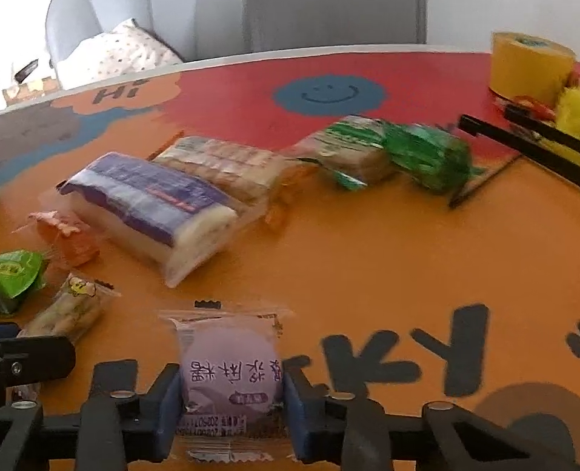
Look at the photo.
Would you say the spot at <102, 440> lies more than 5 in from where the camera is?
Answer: no
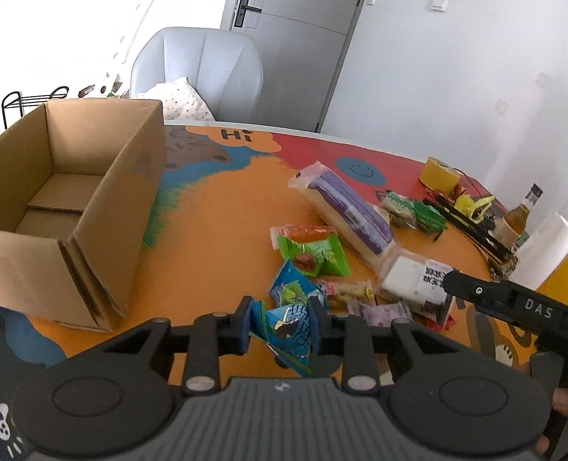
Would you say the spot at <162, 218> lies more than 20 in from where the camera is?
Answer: no
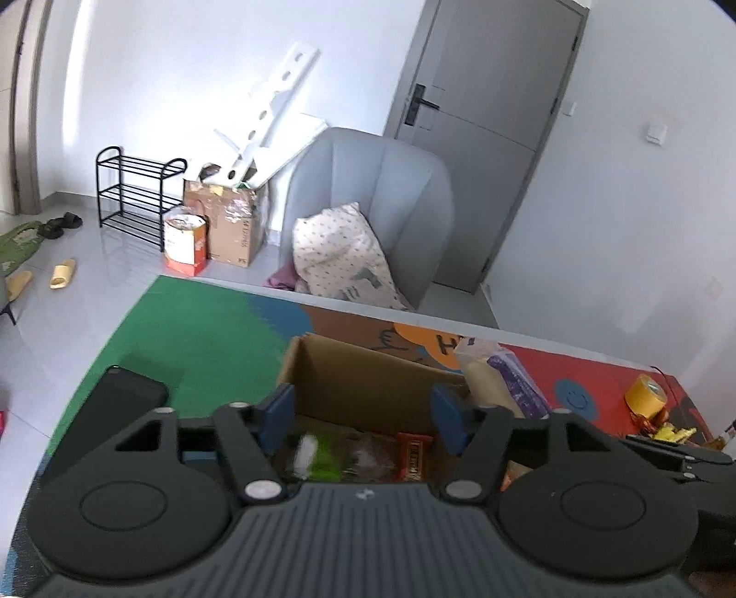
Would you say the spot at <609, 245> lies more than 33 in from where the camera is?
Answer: yes
